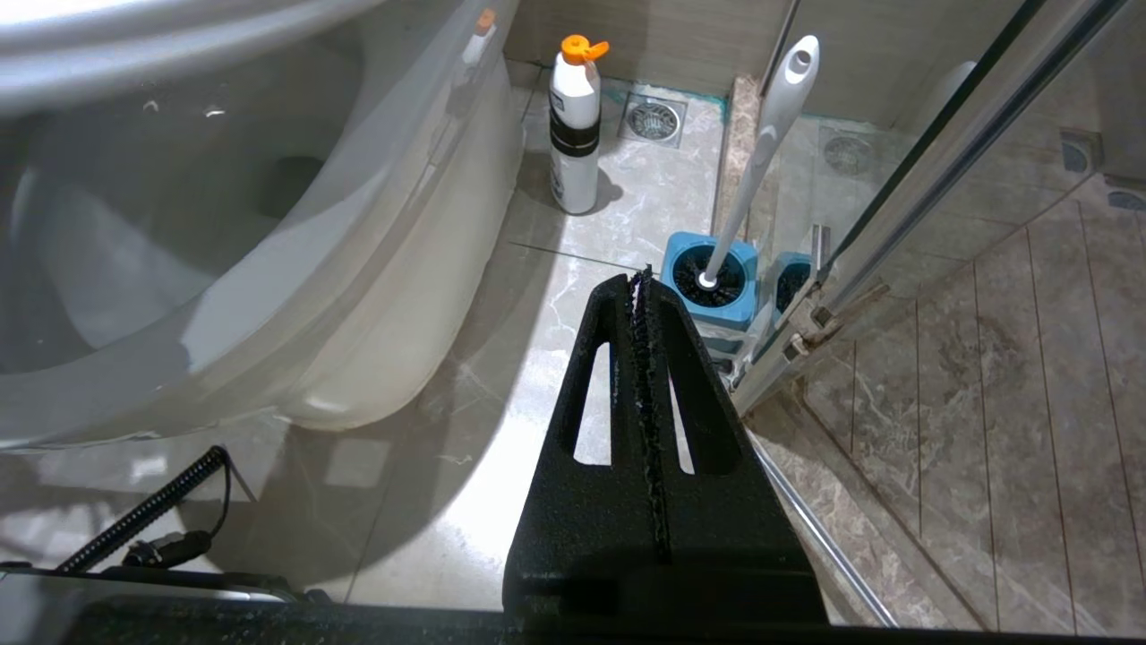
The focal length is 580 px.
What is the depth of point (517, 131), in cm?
83.0
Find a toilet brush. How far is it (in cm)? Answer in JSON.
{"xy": [710, 262], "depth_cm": 55.2}
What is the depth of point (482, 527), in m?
0.65
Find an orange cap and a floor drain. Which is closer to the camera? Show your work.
Orange cap: pixel (578, 52), depth ≈ 58.7 cm
Floor drain: pixel (654, 122), depth ≈ 86.6 cm
Compare the depths: 58.7 < 86.6
Answer: orange cap
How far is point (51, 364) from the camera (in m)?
0.39
